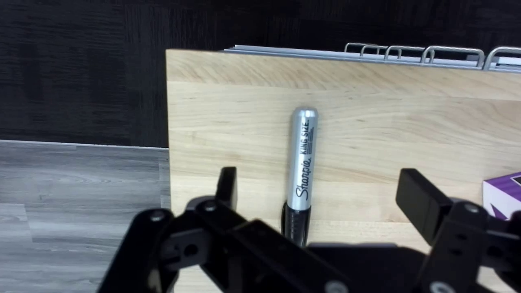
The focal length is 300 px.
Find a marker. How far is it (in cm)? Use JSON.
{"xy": [304, 117], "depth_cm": 24.1}
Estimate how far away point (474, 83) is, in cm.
25.7
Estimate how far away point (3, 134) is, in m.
1.09
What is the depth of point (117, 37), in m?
1.01
